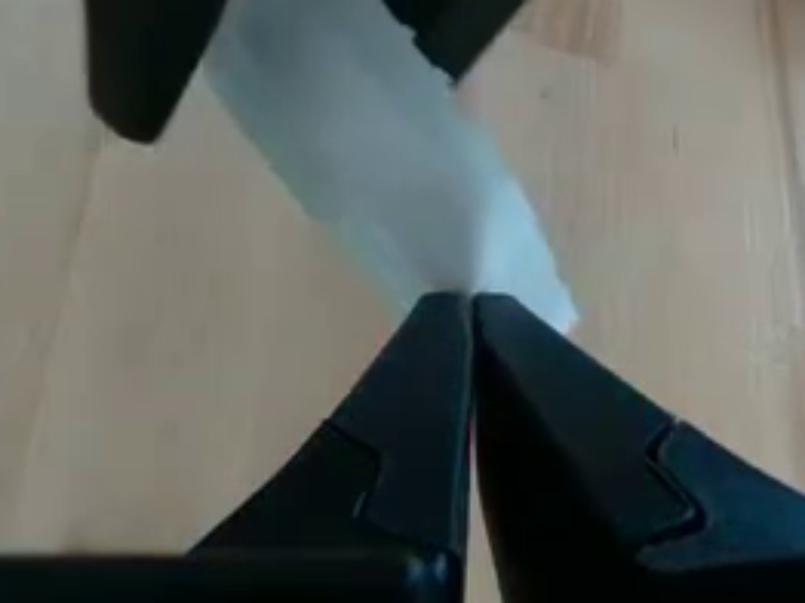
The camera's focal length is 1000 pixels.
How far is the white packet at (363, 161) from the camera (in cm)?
11.4
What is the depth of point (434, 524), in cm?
6.1
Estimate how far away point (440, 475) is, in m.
0.07
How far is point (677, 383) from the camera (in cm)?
24.2
